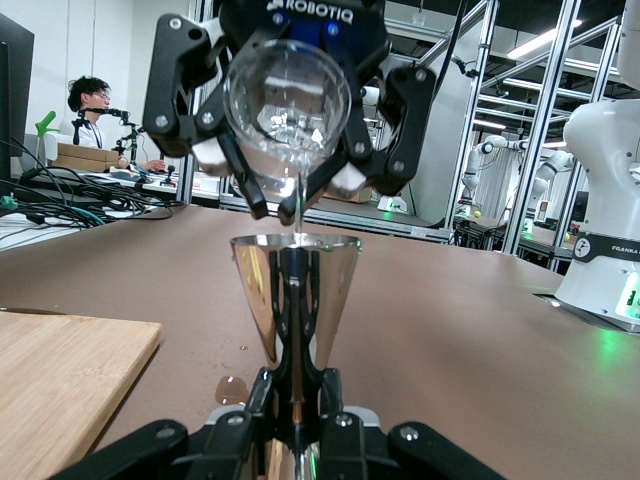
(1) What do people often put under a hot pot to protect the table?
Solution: A trivet
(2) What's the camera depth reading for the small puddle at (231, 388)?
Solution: 12.1 inches
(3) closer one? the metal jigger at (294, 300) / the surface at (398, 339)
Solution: The metal jigger at (294, 300)
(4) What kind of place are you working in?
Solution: I'm in what looks like a robotics lab, with robot arms and metal frames around.
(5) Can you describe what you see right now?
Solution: A black gripper is tipping a clear glass so that liquid runs into a shiny metal cup held by another gripper in front of me. A wooden board lies on the left of the brown tabletop. Behind it are tangled cables, a person wearing glasses, and white robot arms among metal frames.
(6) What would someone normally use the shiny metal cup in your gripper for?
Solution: It's normally used to measure out liquids when mixing drinks.
